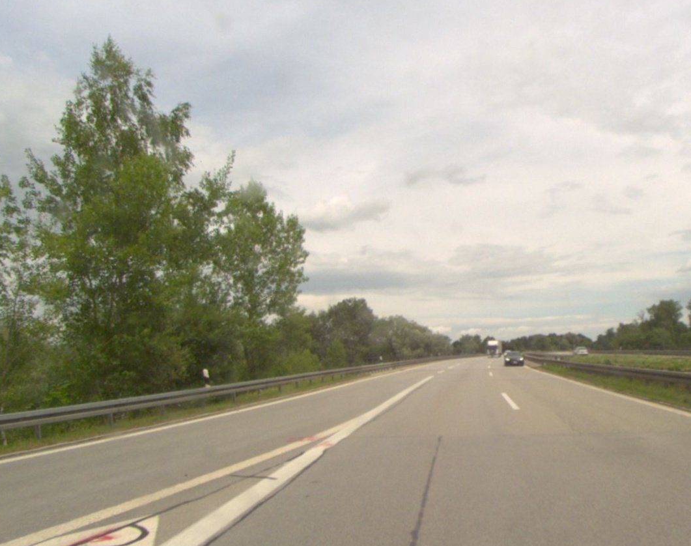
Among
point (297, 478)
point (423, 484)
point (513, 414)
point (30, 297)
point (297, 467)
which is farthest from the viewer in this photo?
point (30, 297)

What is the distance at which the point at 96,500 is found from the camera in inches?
297

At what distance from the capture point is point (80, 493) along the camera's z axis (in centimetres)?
814

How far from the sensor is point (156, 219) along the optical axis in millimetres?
19315

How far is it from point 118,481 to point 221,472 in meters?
1.42

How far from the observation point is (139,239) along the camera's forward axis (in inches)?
744

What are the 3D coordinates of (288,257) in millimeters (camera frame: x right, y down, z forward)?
(-2557, -653, 31473)

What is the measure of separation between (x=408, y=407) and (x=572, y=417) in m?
5.61

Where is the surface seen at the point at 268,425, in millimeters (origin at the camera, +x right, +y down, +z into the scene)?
(-1767, 3760, 14711)

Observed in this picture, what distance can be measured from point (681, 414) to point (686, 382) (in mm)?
2091

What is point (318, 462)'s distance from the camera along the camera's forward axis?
30.2 feet

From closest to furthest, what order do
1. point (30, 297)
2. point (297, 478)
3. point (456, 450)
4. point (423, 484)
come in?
point (423, 484), point (297, 478), point (456, 450), point (30, 297)

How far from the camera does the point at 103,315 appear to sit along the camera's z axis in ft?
63.2

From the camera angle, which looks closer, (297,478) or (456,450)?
(297,478)

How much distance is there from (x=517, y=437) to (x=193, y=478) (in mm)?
5400

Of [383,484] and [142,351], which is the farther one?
[142,351]

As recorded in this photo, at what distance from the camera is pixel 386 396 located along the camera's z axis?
21.5m

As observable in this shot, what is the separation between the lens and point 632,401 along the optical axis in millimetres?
15403

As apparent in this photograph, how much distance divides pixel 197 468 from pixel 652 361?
16.1 m

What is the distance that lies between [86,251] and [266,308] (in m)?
14.8

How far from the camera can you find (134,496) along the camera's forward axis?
7592 mm

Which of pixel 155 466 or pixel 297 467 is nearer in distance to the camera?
pixel 297 467

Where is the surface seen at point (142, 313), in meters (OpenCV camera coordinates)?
(-6.51, 1.52, 21.49)
